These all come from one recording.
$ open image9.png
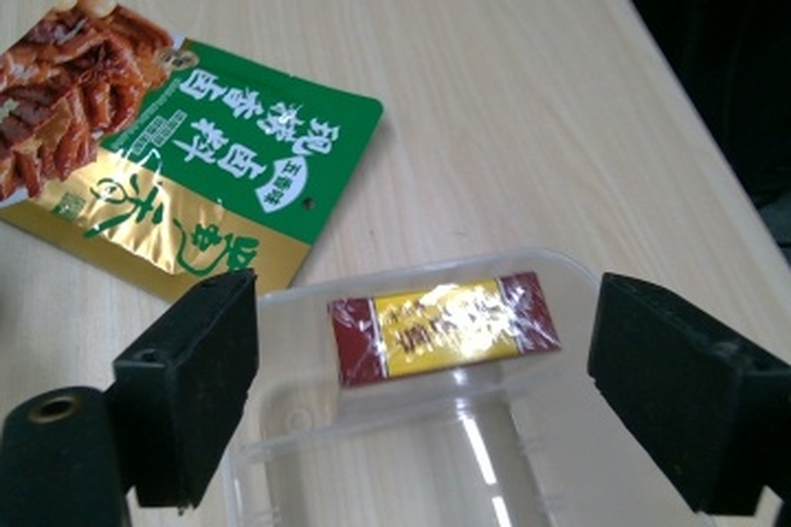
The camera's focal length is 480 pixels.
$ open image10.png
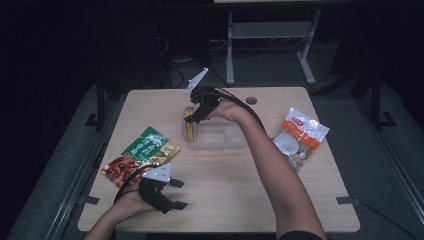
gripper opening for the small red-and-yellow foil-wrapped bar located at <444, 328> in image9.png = 21 mm
